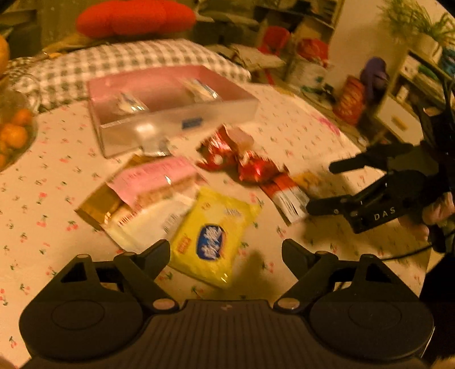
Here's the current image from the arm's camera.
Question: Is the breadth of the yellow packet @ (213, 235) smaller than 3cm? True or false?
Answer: false

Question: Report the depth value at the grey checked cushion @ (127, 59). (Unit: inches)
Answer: Around 13.5in.

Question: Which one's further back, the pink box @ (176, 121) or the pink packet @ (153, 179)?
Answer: That would be the pink box.

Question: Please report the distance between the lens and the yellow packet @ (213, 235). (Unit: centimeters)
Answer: Depth: 17.4cm.

